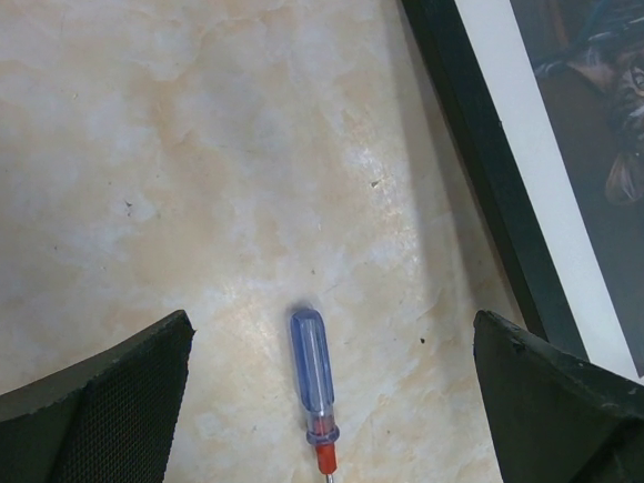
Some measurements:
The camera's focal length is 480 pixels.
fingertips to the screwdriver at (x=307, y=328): 130 mm.
